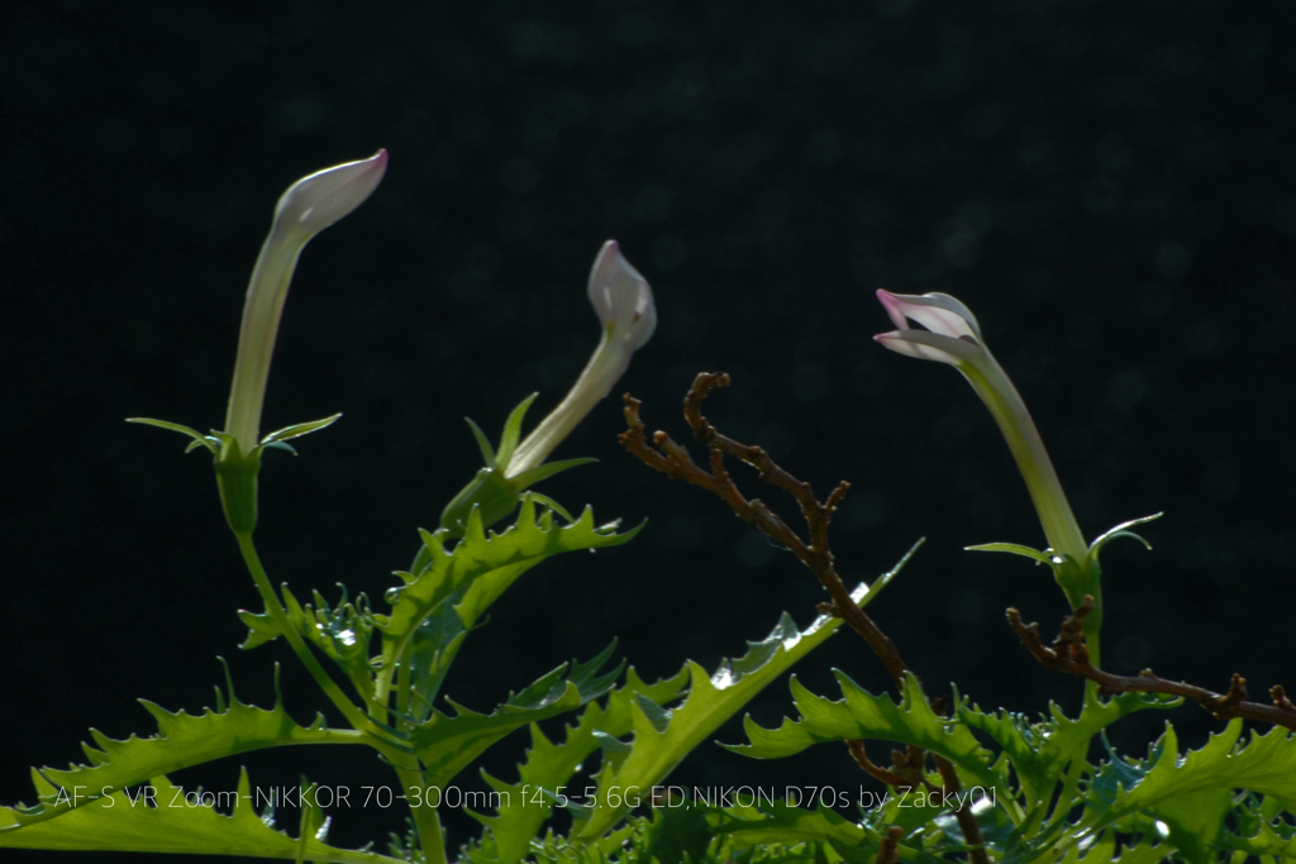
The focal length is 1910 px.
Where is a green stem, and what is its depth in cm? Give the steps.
Position in the image: (300, 643)
Edge pixels: (234, 534), (385, 752)
Apparent size = sqrt((385 - 234)^2 + (752 - 534)^2) = 265 px
True size ≈ 4.8 cm
Distance from the camera = focal length * true size / apparent size = 1910 * 4.8 / 265 = 34.6 cm
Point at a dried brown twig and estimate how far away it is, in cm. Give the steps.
Position in the image: (760, 509)
Edge pixels: (628, 395), (908, 667)
Apparent size = sqrt((908 - 628)^2 + (667 - 395)^2) = 390 px
True size ≈ 6.2 cm
Distance from the camera = focal length * true size / apparent size = 1910 * 6.2 / 390 = 30.4 cm
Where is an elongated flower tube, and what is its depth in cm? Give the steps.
Position in the image: (262, 332)
Edge pixels: (225, 519), (334, 166)
Apparent size = sqrt((334 - 225)^2 + (519 - 166)^2) = 369 px
True size ≈ 7.0 cm
Distance from the camera = focal length * true size / apparent size = 1910 * 7.0 / 369 = 36.2 cm
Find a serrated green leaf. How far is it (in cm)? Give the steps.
Position in the image: (708, 709)
Edge pixels: (573, 830), (908, 555)
Apparent size = sqrt((908 - 573)^2 + (830 - 555)^2) = 433 px
True size ≈ 7.7 cm
Distance from the camera = focal length * true size / apparent size = 1910 * 7.7 / 433 = 34.0 cm
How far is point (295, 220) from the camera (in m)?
0.363
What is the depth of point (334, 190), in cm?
36.0
